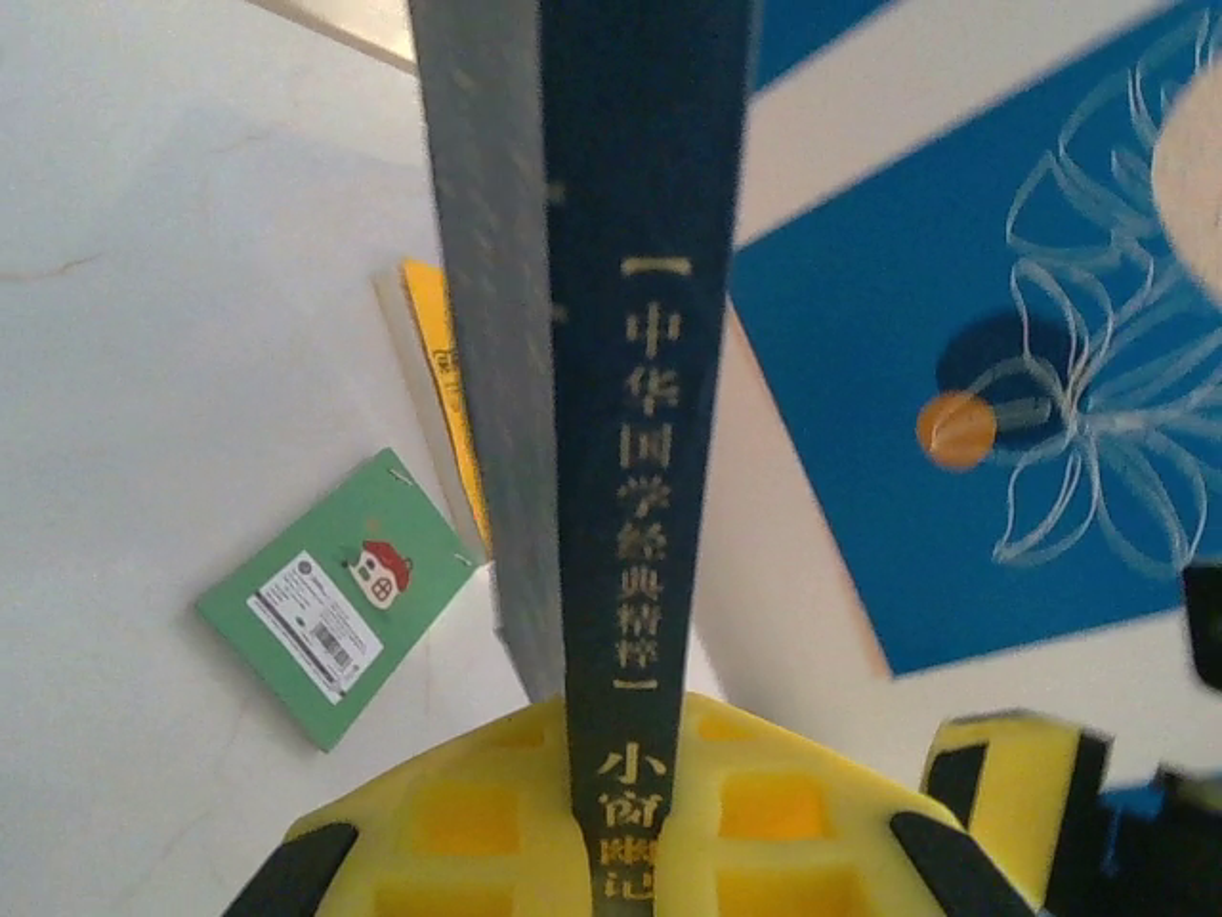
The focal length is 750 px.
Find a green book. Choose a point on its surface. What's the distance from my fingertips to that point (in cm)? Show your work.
Where the fingertips would meet: at (626, 733), depth ≈ 9.3 cm
Green book: at (333, 602), depth ≈ 36.9 cm
Forward = object depth − fingertip depth = 36.9 − 9.3 = 27.6 cm
Right of the fingertips ≈ -14.0 cm
Down from the fingertips ≈ 3.8 cm
Straight-line distance = √(forward² + right² + down²) = √(27.6² + (-14.0)² + 3.8²) = 31.2 cm
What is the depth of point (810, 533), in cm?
69.8
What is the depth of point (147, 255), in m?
0.38
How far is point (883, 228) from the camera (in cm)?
63.9
